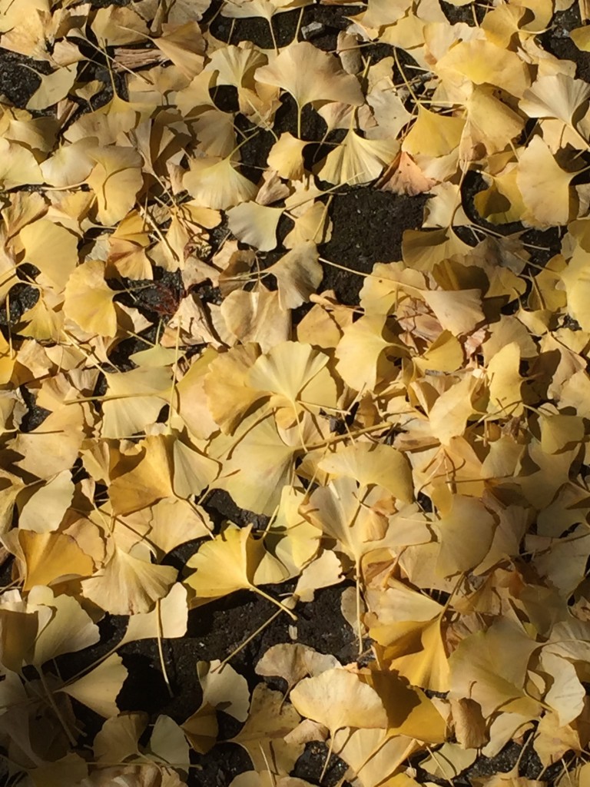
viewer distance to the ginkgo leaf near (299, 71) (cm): 80.4
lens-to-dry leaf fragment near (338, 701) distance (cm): 72.6
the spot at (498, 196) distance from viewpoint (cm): 79.2
